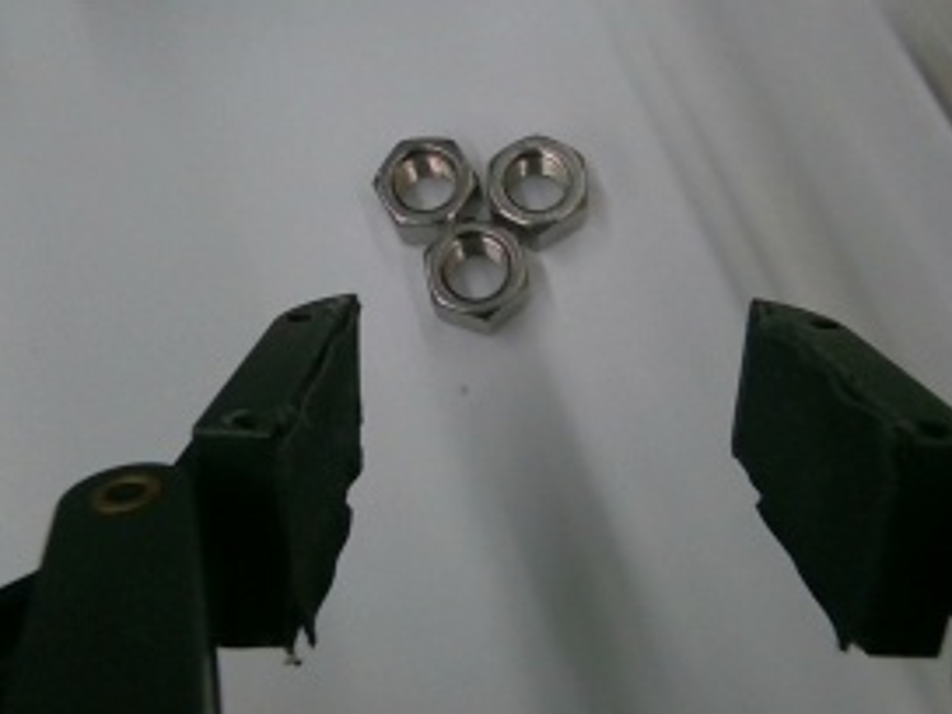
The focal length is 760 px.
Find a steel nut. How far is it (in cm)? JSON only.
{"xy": [533, 159], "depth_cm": 16.9}
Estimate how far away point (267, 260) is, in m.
0.176
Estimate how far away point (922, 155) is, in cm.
17.3
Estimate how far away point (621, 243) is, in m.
0.171
